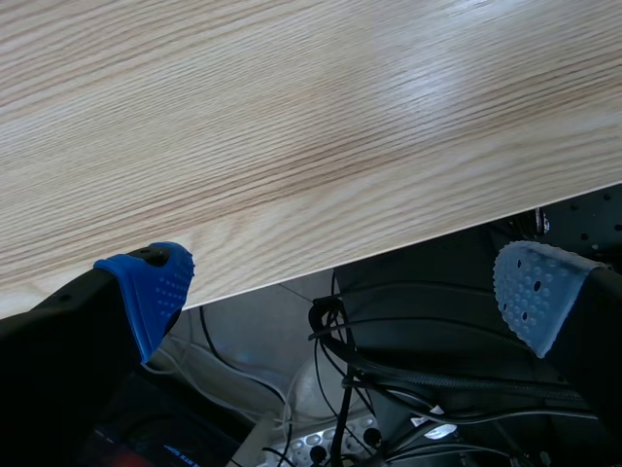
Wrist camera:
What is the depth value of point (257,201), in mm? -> 173 millimetres
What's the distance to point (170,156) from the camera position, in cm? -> 18.1 centimetres
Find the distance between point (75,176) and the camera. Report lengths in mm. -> 188 millimetres
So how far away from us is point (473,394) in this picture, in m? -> 0.348 metres
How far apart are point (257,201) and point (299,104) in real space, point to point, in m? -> 0.048 metres
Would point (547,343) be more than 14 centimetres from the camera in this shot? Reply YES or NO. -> NO
